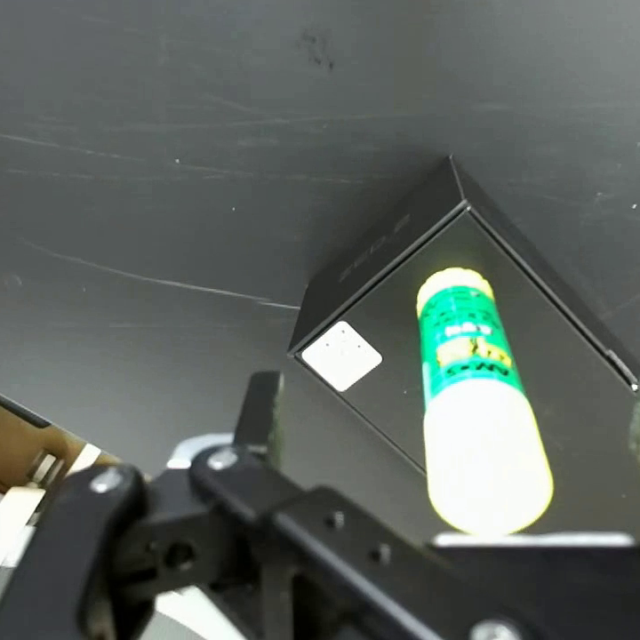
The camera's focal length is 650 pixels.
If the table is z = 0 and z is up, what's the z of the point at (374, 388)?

77 mm

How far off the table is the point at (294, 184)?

0 mm

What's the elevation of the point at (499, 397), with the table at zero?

154 mm

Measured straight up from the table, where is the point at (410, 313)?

77 mm

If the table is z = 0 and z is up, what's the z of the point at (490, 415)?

161 mm

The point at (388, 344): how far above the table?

77 mm

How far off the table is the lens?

317 mm

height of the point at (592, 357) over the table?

78 mm

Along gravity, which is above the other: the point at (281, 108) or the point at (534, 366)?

the point at (534, 366)

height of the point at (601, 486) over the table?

78 mm

